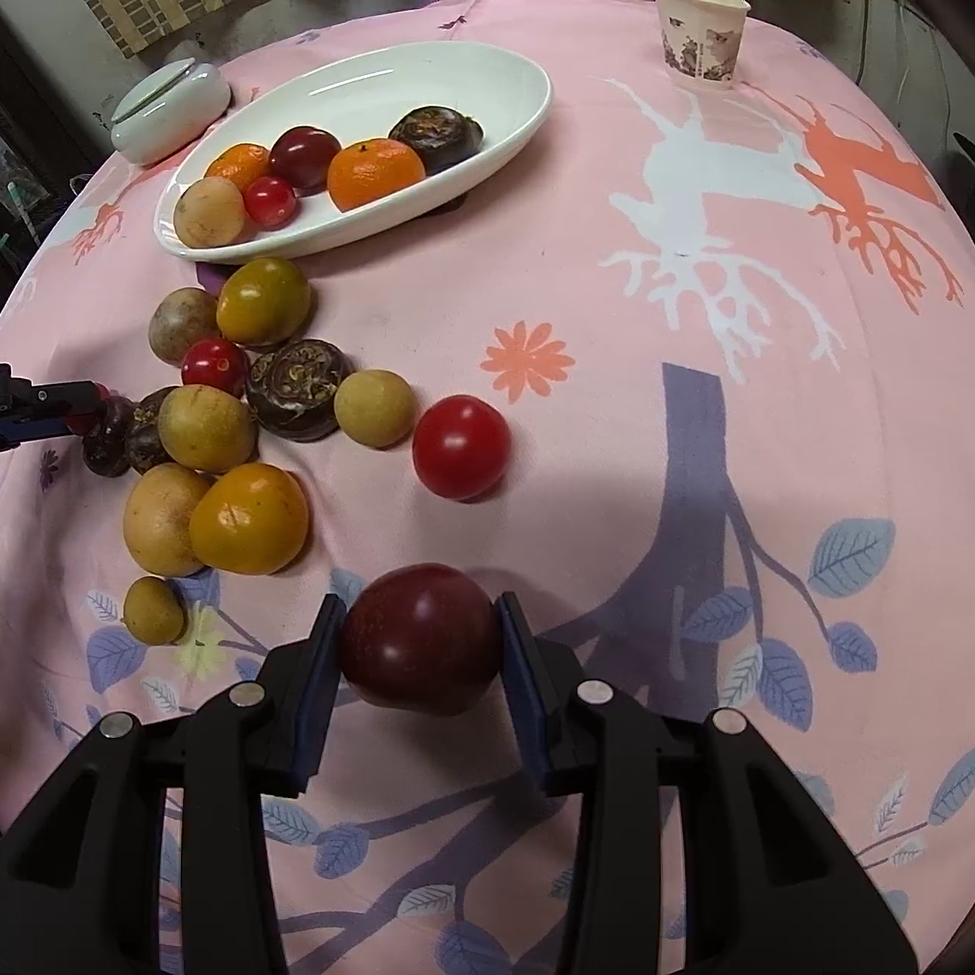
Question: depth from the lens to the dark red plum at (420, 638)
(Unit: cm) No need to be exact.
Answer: That's 10 centimetres.

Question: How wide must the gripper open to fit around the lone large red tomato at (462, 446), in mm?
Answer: I'd estimate 30 millimetres.

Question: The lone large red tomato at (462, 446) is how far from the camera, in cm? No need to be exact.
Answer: Looks like 13 centimetres.

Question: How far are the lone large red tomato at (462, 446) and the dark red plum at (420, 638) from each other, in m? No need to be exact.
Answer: roughly 0.06 metres

